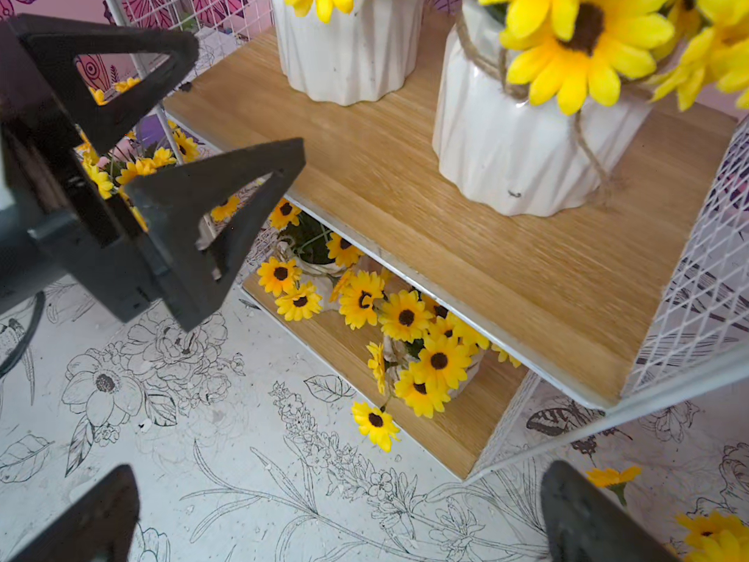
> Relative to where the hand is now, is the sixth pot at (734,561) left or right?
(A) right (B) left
(A) right
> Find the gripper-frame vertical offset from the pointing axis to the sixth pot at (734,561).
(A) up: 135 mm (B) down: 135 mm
(B) down: 135 mm
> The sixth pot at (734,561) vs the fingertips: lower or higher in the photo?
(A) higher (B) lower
(B) lower
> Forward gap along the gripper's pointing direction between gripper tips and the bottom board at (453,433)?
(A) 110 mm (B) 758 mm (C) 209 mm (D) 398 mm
(C) 209 mm
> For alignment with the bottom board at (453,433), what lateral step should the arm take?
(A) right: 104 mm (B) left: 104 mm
(A) right: 104 mm
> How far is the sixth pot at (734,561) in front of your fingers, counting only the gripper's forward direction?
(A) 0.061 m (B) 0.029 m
(A) 0.061 m
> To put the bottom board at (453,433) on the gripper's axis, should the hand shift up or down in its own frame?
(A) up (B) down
(B) down
